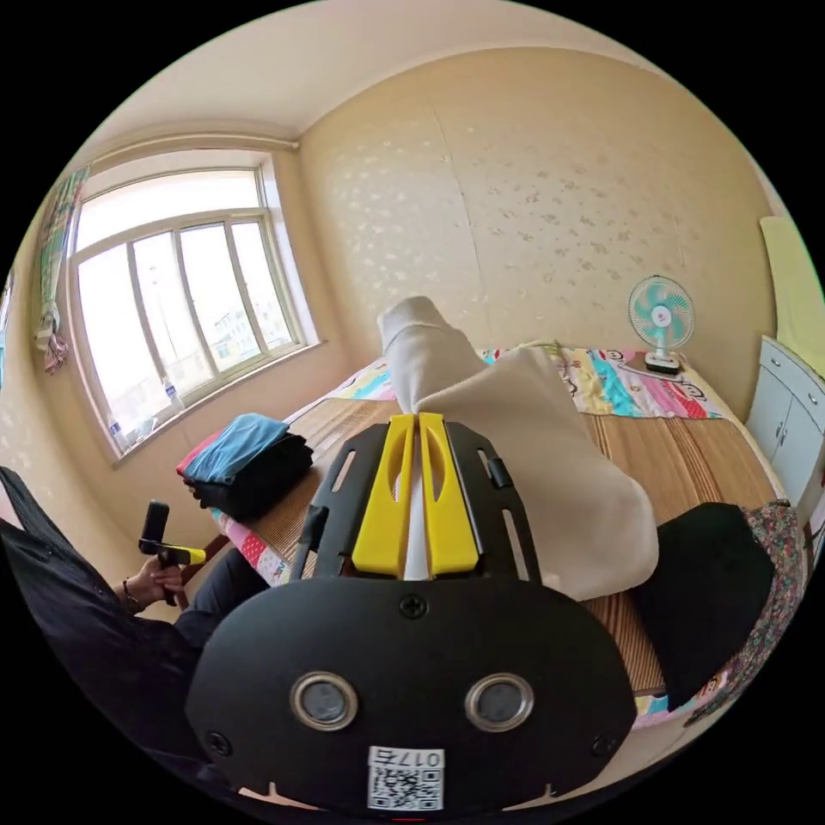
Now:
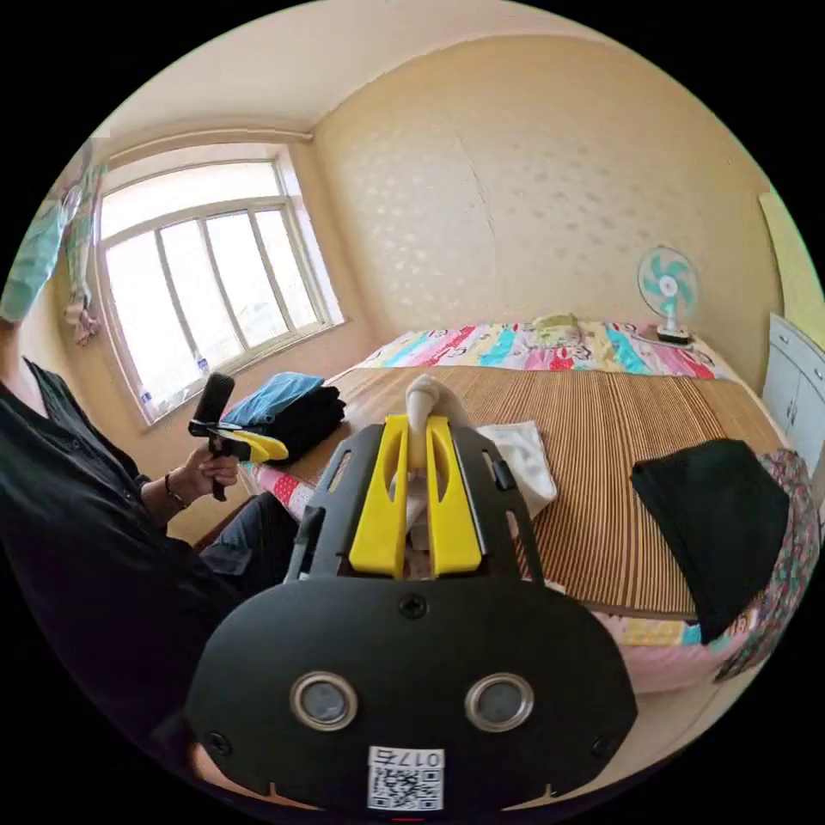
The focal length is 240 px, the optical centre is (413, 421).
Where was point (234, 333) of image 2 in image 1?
[203, 357]
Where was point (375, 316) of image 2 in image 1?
[352, 338]
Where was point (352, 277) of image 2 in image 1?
[329, 295]
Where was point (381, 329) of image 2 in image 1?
[357, 352]
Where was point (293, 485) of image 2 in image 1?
[260, 549]
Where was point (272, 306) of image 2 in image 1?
[245, 326]
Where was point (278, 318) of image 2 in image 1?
[250, 339]
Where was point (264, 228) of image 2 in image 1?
[240, 241]
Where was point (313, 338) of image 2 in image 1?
[286, 360]
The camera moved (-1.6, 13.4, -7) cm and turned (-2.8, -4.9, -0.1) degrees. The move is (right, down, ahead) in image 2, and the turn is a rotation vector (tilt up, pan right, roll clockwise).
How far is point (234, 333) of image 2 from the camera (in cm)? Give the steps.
Same point in image 1: (203, 357)
Lens distortion: too large to triangulate
Estimated depth ≈ 153.0 cm
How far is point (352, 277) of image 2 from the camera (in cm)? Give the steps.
Same point in image 1: (329, 295)
Lens distortion: too large to triangulate
Estimated depth ≈ 207.2 cm
